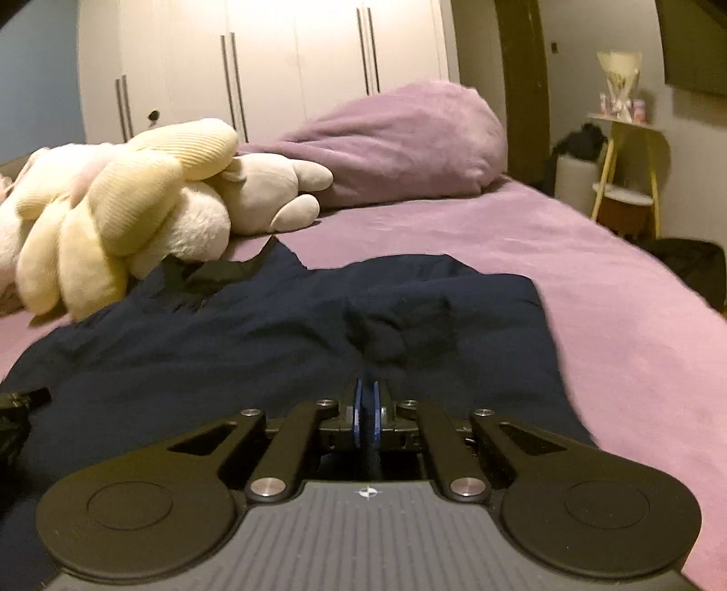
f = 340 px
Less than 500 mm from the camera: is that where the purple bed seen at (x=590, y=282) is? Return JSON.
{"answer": true}
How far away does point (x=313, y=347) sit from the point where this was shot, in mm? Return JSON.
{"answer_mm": 183}
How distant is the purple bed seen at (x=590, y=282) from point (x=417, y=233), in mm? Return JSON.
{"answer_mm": 234}
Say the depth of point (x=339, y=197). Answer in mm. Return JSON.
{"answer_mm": 595}
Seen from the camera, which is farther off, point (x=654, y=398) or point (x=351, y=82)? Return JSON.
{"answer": "point (x=351, y=82)"}
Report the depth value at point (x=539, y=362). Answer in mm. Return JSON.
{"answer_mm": 147}
